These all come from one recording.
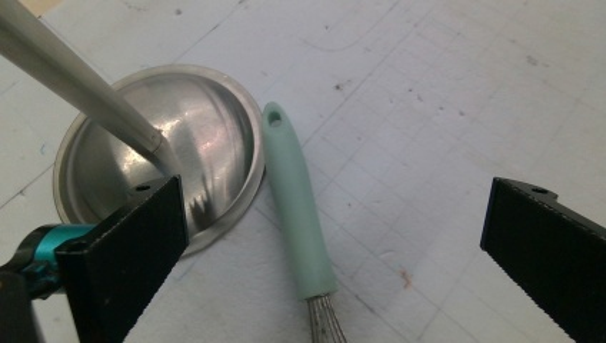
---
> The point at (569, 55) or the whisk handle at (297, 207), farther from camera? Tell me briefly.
It's the point at (569, 55).
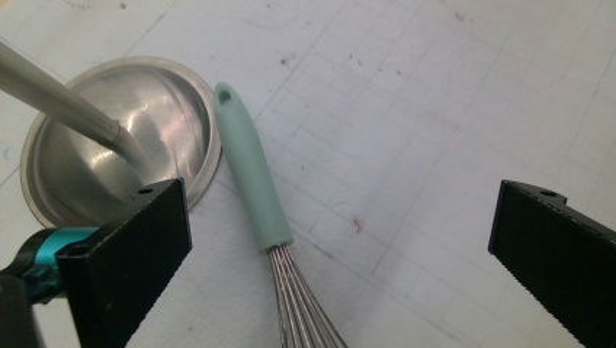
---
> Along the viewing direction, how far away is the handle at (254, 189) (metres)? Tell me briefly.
The camera is 0.196 m from the handle at (254, 189).
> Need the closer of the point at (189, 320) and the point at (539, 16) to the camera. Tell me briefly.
Going with the point at (189, 320).
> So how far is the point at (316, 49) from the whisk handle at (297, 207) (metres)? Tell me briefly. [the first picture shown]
0.133 m
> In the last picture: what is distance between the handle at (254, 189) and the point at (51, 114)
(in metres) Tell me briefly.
Straight line: 0.118 m.
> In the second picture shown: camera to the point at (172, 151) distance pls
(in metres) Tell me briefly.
It's about 0.223 m away.
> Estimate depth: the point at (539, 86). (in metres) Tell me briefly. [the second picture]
Looks like 0.230 m.
